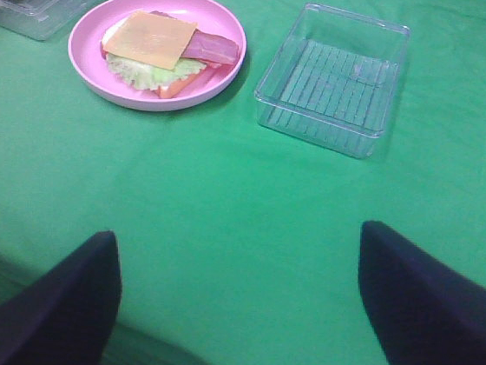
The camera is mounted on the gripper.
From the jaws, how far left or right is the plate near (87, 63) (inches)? 6.1 in to the left.
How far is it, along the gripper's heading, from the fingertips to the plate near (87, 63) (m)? The plate near (87, 63) is 0.390 m ahead.
